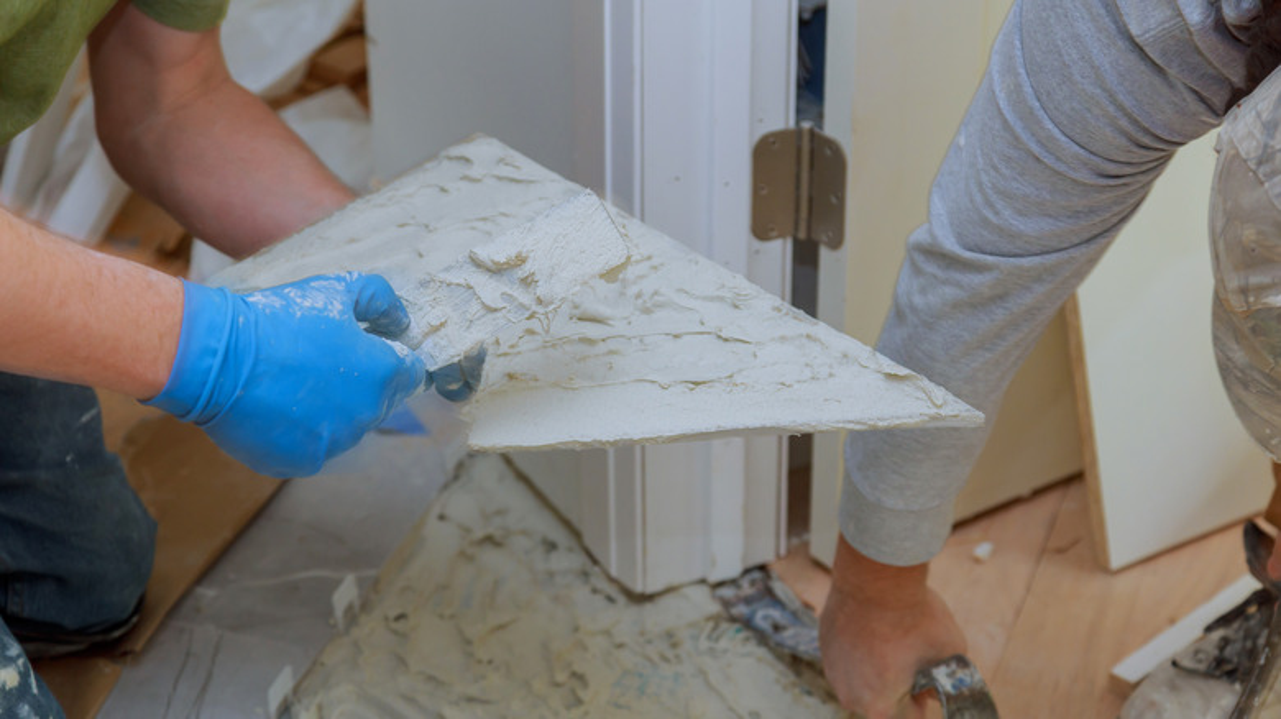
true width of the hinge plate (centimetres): 8
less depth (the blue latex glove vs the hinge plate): blue latex glove
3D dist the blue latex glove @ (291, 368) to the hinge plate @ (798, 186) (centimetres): 52
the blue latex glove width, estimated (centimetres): 12
